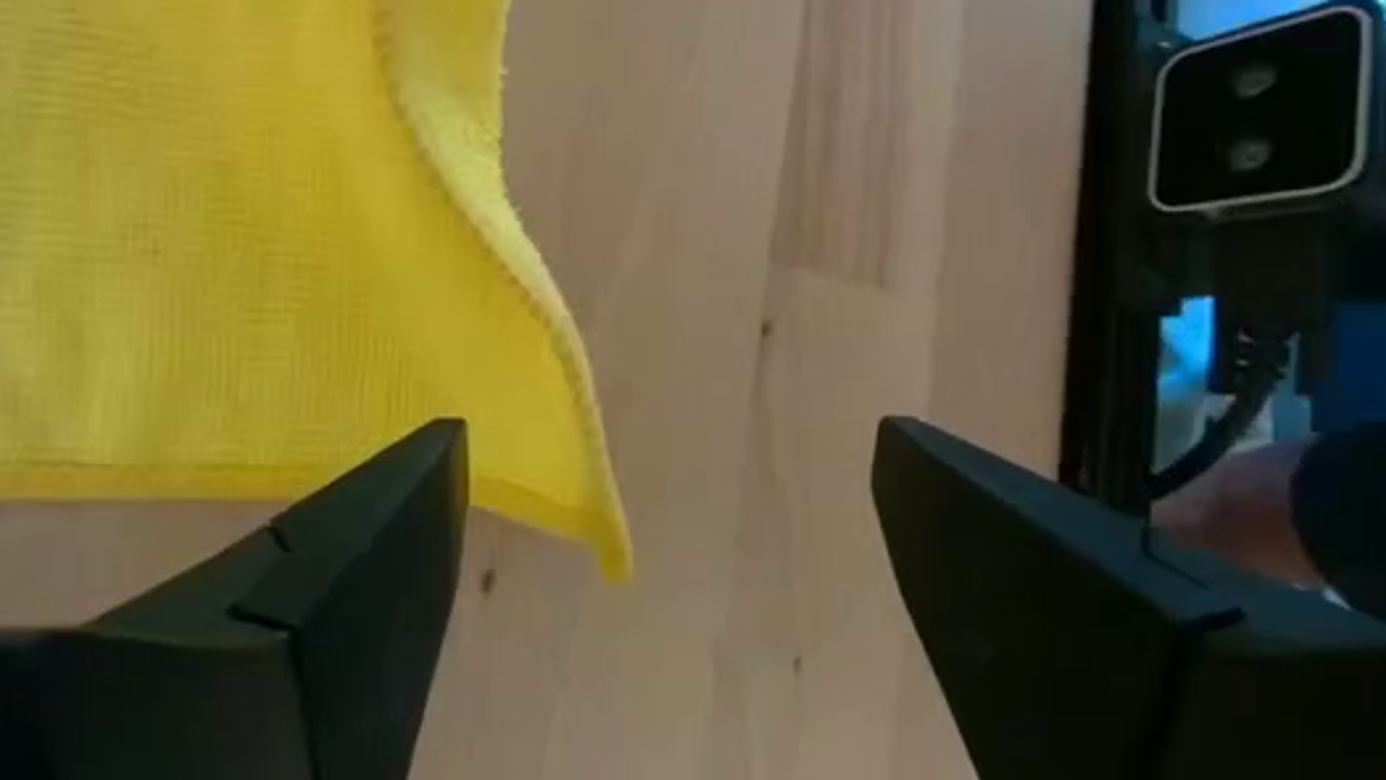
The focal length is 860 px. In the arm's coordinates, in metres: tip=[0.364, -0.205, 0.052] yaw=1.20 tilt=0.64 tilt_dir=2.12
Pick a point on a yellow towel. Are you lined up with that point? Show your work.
Yellow towel: pixel (140, 262)
Spot straight below the gripper: (539, 456)
Error right in the picture ~ -0.065 m
Error up in the picture ~ 0.030 m
Picture right, in the arm's axes = (cos(yaw), sin(yaw)) = (cos(1.20), sin(1.20)) = (0.362, 0.932)
Picture up, in the arm's axes = (-sin(yaw), cos(yaw)) = (-0.932, 0.362)
Move = error right * picture right + error up * picture up = -0.065 * (0.362, 0.932) + 0.030 * (-0.932, 0.362) = (-0.051, -0.050) m
Goal = tip + move = (0.364, -0.205) + (-0.051, -0.050) = (0.313, -0.255) m
Length of the move = sqrt((-0.051)**2 + (-0.050)**2) = 0.071 m
Lined up (within 0.02 m)? 0.071 >= 0.02, so no
